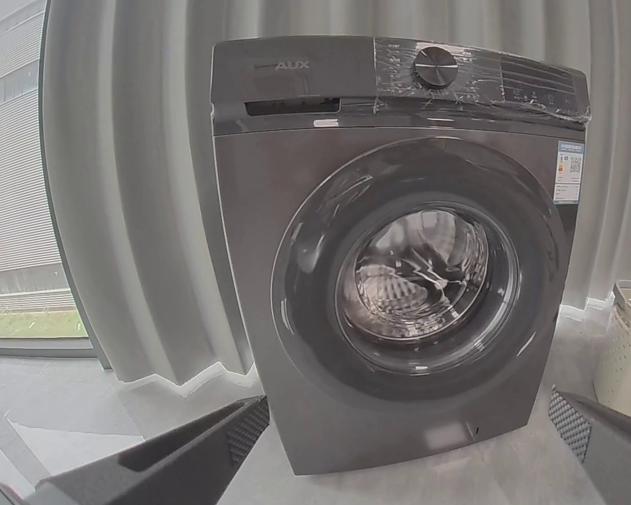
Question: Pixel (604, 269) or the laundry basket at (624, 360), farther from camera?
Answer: pixel (604, 269)

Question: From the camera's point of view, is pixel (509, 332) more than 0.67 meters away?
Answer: No

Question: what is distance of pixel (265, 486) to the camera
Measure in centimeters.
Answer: That's 61.0 centimeters.

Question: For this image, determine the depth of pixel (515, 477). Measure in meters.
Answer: It's 0.476 meters away.

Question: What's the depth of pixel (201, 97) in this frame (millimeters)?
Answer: About 730 millimeters from the camera.

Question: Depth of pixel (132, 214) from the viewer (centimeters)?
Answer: It's 79.3 centimeters away.

